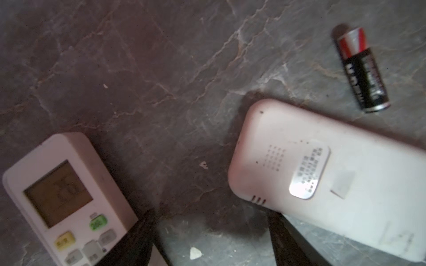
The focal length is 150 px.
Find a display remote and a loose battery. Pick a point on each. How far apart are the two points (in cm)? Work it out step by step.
Display remote: pixel (58, 195), depth ≈ 9.0 cm
Loose battery: pixel (362, 69), depth ≈ 7.8 cm
Gap in the image plane ≈ 18.4 cm
Depth gap = 9.0 - 7.8 = 1.2 cm
Straight-line distance = √(gap in the image plane² + depth gap²) = √(18.4² + 1.2²) = 18.4 cm
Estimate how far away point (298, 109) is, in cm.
7.7
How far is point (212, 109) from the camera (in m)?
0.09
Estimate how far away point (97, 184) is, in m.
0.09
